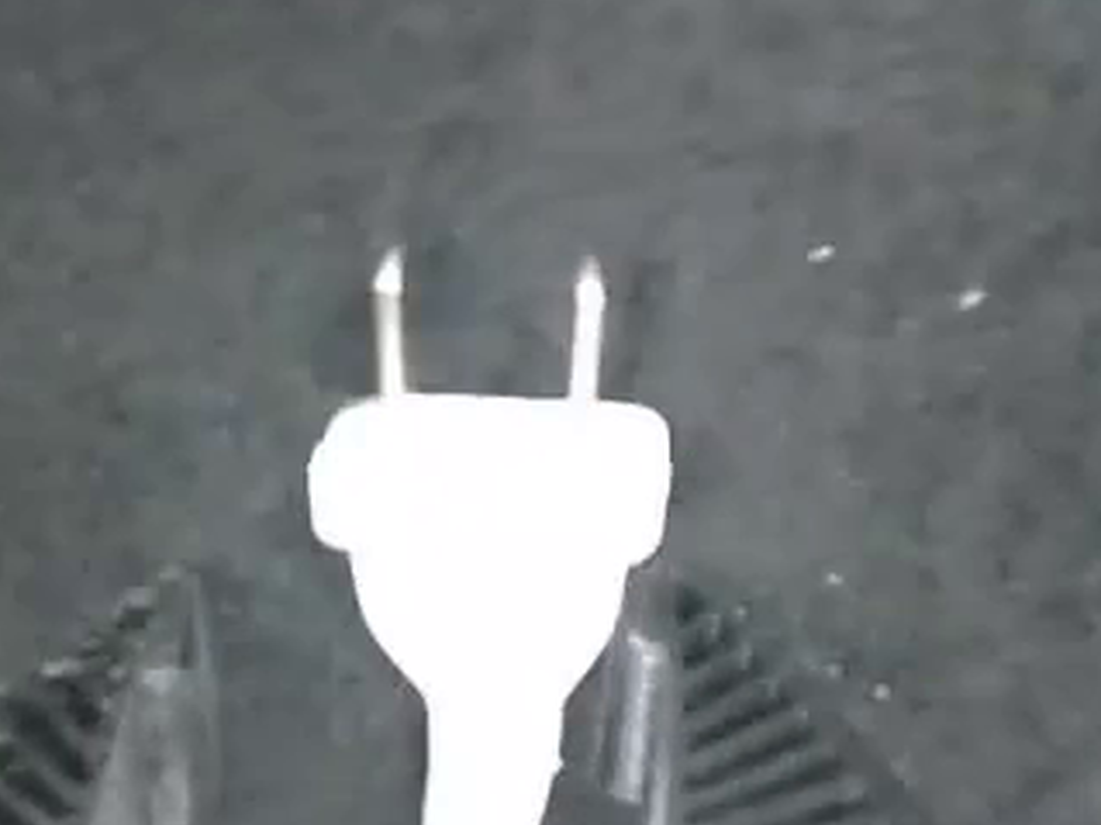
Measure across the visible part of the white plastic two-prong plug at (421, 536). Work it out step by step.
Actual size ~ 2.4 cm
Edge pixels: (307, 495), (619, 607)
Size in pixels = sqrt((619 - 307)**2 + (607 - 495)**2) = 331 px
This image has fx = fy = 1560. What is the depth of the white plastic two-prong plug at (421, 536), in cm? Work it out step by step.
Distance from the camera = focal length * actual size / size in pixels = 1560 * 2.4 / 331 = 11.3 cm
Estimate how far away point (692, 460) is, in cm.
11.7
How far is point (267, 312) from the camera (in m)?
0.112
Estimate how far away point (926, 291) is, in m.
0.112
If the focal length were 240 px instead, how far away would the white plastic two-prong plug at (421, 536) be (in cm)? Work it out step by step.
Distance from the camera = focal length * actual size / size in pixels = 240 * 2.4 / 331 = 1.7 cm
